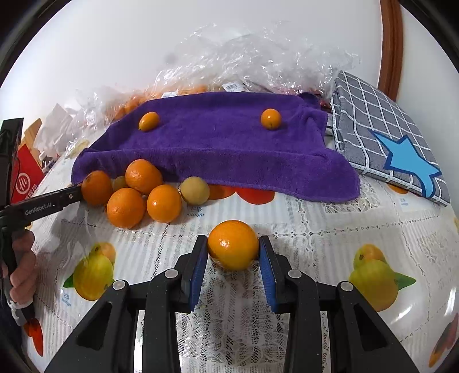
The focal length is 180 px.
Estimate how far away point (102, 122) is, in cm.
33.2
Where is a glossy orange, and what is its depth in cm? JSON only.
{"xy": [233, 244], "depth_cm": 10.3}
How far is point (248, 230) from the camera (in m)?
0.11
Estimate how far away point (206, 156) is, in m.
0.17
